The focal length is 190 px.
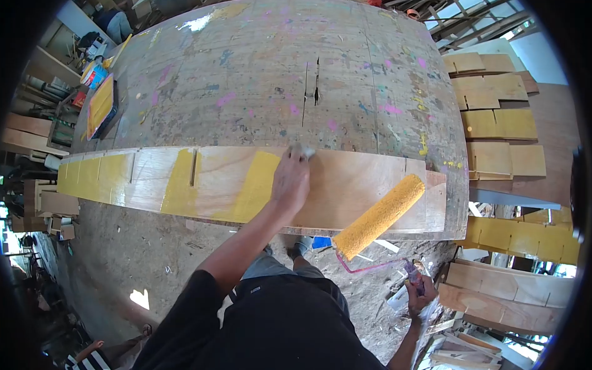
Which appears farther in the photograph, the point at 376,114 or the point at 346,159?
the point at 376,114

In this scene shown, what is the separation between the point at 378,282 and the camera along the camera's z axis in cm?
128.1

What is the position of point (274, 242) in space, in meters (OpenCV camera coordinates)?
(-0.160, 0.423, 1.369)

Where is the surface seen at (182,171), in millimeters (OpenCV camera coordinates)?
(-326, -42, 484)

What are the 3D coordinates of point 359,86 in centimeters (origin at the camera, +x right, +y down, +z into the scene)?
(22.6, -35.4, 59.4)

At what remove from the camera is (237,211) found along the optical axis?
46.5cm

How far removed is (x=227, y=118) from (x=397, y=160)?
53.9 centimetres

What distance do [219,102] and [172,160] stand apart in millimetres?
261

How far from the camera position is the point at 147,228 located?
4.410 feet

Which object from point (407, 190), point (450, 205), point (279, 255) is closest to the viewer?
point (407, 190)

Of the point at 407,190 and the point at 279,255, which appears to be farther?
the point at 279,255

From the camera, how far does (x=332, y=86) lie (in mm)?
594

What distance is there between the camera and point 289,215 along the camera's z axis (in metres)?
0.390

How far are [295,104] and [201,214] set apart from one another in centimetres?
44.2

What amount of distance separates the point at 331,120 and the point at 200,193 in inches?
17.60

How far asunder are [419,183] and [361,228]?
0.535 feet

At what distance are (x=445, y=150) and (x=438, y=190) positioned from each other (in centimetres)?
18.1

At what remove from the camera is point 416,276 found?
360mm

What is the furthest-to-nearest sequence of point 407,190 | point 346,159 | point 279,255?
point 279,255
point 346,159
point 407,190

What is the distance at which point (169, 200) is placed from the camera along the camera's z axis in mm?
474

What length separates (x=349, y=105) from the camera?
582mm

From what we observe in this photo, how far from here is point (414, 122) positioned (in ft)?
1.879
